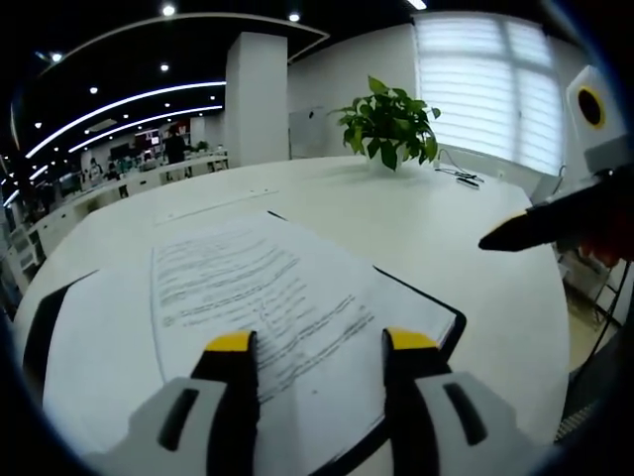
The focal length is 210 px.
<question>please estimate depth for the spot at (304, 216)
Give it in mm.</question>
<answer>~322 mm</answer>
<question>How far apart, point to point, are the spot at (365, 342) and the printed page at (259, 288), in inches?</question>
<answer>~3.6 in</answer>
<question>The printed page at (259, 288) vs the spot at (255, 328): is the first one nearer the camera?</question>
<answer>nope</answer>
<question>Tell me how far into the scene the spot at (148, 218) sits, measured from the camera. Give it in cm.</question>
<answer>~35.1 cm</answer>
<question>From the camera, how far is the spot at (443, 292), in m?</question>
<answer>~0.161 m</answer>
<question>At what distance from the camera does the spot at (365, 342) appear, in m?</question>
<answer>~0.112 m</answer>
